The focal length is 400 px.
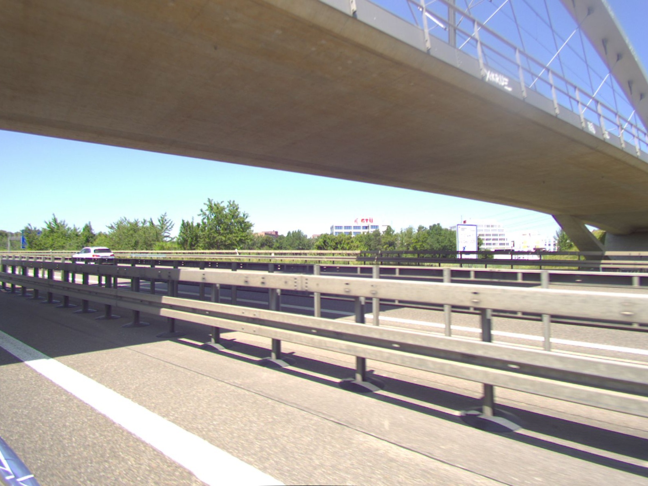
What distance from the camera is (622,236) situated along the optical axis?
52.8 metres

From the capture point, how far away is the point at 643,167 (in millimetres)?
20506

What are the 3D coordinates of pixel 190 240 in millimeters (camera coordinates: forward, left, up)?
(44720, 15003, 249)

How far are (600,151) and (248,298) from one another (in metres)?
15.5

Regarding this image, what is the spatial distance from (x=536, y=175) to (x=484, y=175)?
296 cm

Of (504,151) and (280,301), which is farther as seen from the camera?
(504,151)

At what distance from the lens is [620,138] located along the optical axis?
57.7ft

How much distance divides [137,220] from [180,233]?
13541mm

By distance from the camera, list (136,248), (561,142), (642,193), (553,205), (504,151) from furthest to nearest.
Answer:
(136,248)
(553,205)
(642,193)
(504,151)
(561,142)

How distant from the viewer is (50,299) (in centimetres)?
1117

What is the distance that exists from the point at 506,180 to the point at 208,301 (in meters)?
18.9

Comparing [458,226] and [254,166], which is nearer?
[254,166]

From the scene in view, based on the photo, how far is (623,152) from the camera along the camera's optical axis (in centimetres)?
1799

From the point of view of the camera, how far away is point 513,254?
21.3m

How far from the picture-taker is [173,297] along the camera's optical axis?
508 inches

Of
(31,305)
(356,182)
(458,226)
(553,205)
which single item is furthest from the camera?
(458,226)

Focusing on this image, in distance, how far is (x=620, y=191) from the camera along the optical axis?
2774 cm

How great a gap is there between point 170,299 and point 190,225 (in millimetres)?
35511

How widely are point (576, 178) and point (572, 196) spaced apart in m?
7.44

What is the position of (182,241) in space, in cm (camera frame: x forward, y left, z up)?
(4537, 1612, 12)

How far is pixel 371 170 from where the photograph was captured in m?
20.4

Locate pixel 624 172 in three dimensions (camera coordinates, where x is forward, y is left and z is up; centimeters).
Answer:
(2132, -1550, 352)

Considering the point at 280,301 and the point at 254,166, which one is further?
the point at 254,166
